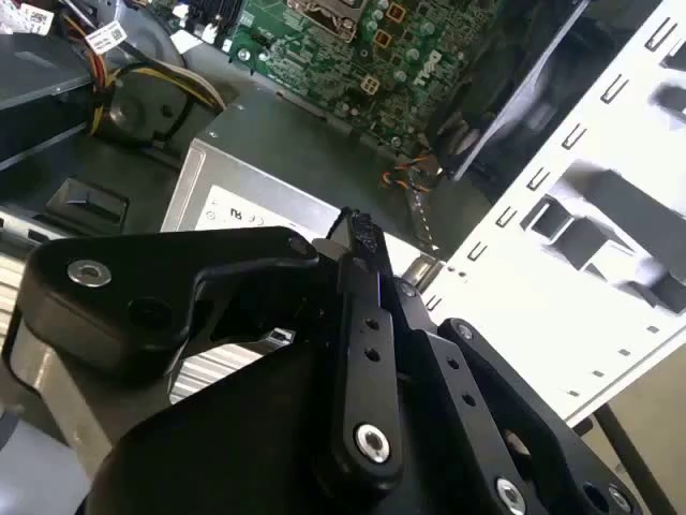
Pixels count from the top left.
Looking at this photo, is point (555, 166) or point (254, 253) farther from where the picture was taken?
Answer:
point (555, 166)
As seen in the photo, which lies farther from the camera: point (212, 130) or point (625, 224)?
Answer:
point (625, 224)
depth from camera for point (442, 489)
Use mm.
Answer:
69 mm
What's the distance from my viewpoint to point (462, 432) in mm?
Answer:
72 mm
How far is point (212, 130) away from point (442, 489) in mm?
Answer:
196 mm
